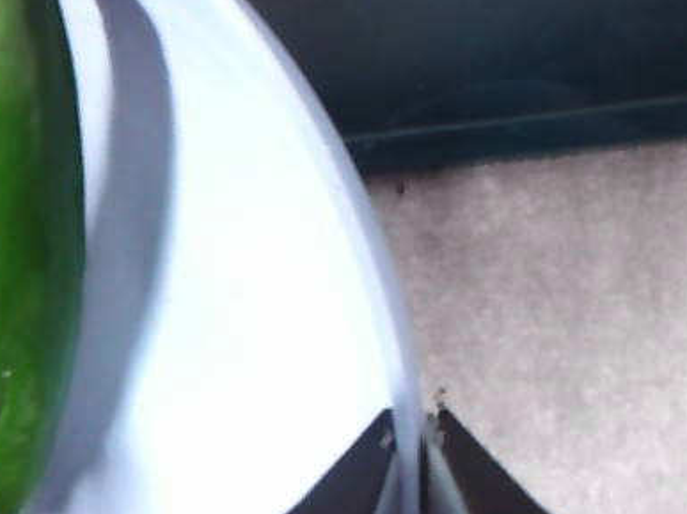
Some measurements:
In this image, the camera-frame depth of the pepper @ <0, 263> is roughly 6.4 inches.
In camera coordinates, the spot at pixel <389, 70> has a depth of 9.9 inches.
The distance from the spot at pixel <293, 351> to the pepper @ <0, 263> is 2.4 inches.
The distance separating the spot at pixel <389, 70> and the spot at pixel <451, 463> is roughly 6.6 inches.
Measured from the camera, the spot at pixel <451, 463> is 4.2 inches away.
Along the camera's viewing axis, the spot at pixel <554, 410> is 9.0 inches out.
